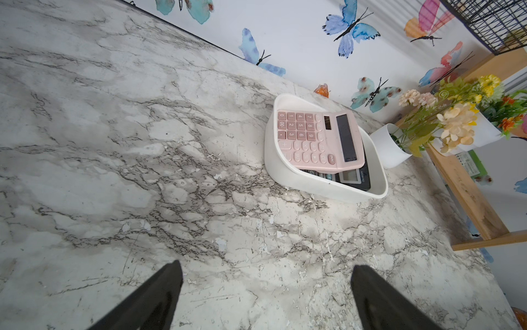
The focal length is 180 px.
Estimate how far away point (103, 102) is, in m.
0.252
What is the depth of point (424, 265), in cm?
39.2
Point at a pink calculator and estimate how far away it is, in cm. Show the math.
Pixel: (319, 138)
Edges: (277, 141), (362, 142)
Span in pixels = sqrt((362 - 277)**2 + (142 - 141)**2) = 85 px
Actual span ~ 12.8 cm
Depth = focal length * actual span / span in pixels = 180 * 12.8 / 85 = 27.1 cm
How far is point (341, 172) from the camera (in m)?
0.325
